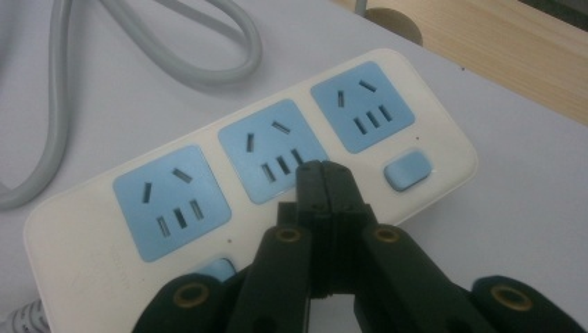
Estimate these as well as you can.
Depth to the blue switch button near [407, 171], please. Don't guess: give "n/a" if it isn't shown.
Around 4.6in.
